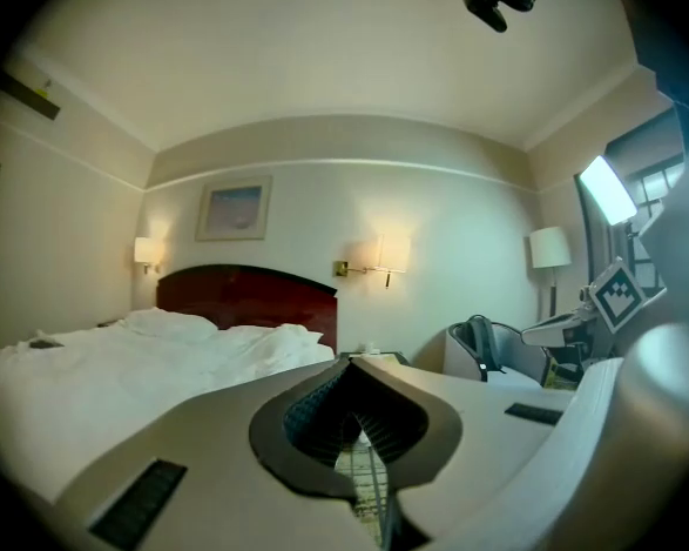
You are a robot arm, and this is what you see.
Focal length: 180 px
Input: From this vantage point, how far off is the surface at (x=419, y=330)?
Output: 142.8 centimeters
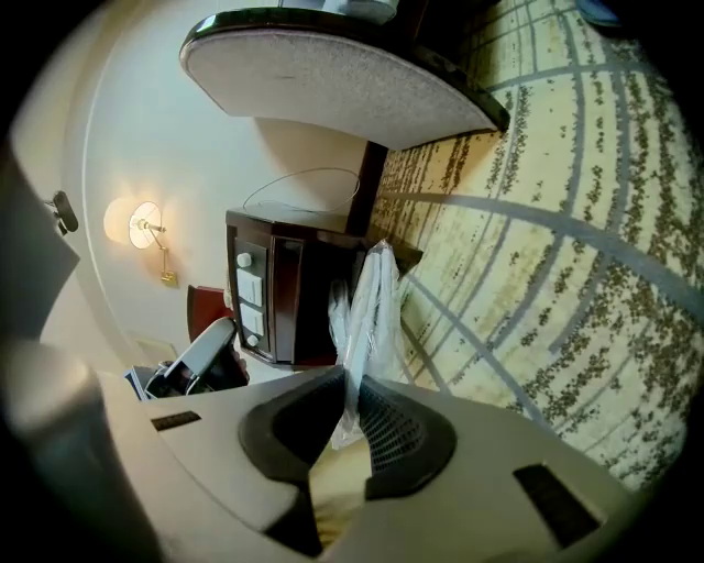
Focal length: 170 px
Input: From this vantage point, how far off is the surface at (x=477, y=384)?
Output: 22.3 centimeters
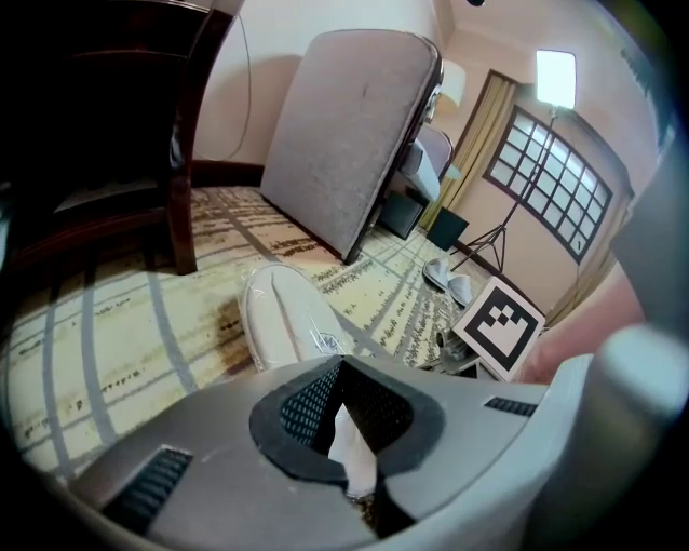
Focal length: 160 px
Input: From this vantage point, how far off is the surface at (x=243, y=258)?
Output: 30.0 centimeters
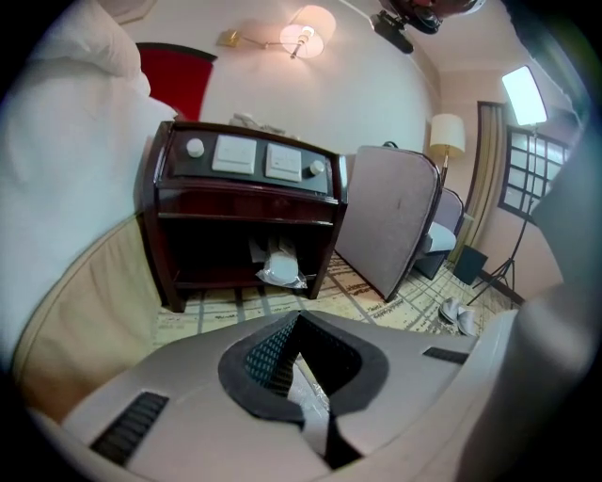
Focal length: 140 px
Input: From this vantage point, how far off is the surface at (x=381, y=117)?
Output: 83.9 centimeters
